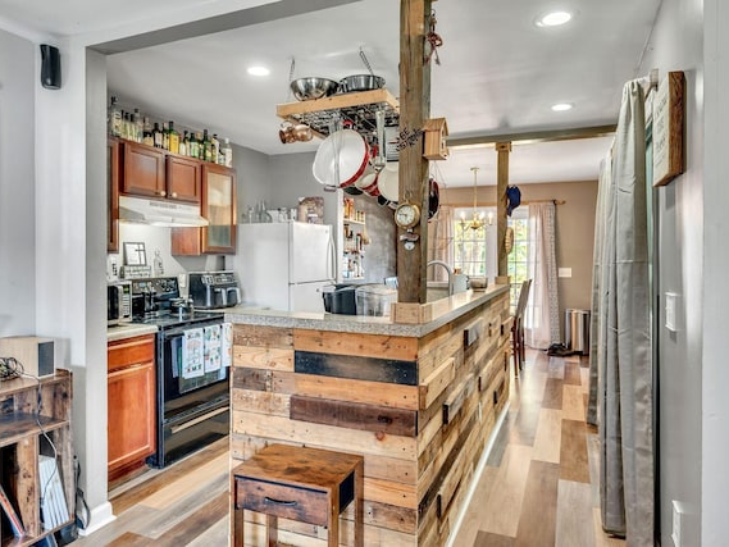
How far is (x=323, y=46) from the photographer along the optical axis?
2766mm

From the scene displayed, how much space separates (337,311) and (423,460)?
93 cm

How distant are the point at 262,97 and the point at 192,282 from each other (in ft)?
5.48

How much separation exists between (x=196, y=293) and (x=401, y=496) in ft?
9.66

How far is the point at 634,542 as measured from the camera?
2143 mm

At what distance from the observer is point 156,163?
11.8 ft

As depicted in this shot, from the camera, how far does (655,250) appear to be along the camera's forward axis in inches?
92.4

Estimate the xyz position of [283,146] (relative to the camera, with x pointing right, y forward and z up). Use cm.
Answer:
(-83, 507, 130)

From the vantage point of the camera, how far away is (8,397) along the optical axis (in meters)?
2.39

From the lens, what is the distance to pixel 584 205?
23.9ft

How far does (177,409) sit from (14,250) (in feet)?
4.65

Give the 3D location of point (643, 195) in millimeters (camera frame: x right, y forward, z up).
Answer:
(1198, 2154, 335)

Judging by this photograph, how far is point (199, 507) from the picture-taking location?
8.76 feet

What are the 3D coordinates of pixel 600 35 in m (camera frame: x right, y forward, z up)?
(1.24, 2.64, 1.26)

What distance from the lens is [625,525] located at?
2.39m

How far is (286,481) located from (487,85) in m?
2.83

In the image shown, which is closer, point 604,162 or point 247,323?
point 247,323

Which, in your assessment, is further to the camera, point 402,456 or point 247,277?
point 247,277

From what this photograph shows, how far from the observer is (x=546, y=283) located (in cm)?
742

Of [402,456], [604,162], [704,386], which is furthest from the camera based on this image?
[604,162]

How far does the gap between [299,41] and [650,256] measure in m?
2.13

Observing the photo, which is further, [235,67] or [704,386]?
[235,67]

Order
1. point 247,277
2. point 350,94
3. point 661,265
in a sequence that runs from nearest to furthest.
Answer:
point 661,265 → point 350,94 → point 247,277
